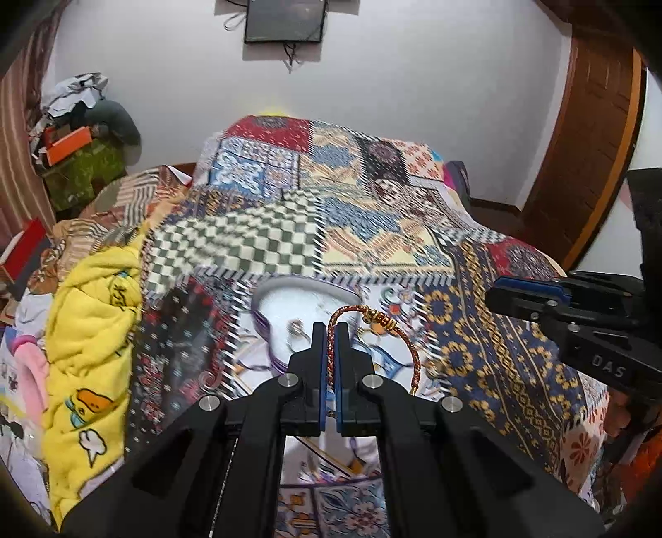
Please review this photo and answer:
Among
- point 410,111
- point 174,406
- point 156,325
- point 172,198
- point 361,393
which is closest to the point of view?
point 361,393

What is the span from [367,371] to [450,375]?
179 mm

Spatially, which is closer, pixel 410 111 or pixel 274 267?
pixel 274 267

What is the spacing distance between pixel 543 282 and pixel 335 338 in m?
0.147

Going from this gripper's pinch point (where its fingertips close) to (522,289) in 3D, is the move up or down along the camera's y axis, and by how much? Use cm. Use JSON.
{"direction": "up", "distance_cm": 2.1}

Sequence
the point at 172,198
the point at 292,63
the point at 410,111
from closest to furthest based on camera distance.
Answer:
the point at 172,198
the point at 292,63
the point at 410,111

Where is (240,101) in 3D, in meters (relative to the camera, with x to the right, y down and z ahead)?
(-0.508, -0.916, 1.124)

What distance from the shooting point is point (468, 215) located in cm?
65.9

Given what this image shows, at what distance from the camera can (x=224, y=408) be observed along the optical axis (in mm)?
65

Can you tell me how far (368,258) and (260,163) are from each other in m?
0.419

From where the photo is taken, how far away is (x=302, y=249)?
0.301m

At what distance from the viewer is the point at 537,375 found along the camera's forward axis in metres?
0.204

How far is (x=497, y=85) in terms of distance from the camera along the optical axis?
109.9 cm

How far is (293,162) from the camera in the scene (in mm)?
612

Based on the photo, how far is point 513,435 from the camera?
0.517ft

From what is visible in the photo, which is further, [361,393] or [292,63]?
[292,63]

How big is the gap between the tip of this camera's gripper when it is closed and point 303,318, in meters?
0.095

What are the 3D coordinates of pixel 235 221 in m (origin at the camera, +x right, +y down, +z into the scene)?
(-0.135, -0.064, 0.334)

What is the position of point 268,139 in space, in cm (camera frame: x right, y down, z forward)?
(-16.9, -33.9, 60.5)

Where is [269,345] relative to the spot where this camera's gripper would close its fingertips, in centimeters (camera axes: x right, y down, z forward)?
(-5.0, 2.9, 6.6)

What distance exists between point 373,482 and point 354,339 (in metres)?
0.136

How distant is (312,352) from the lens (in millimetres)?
99

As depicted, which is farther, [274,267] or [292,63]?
[292,63]

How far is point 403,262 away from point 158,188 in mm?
890

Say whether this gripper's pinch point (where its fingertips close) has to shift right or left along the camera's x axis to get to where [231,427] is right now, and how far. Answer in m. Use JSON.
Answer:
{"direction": "left", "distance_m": 0.030}

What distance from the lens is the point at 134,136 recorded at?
1.023m

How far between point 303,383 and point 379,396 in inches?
1.02
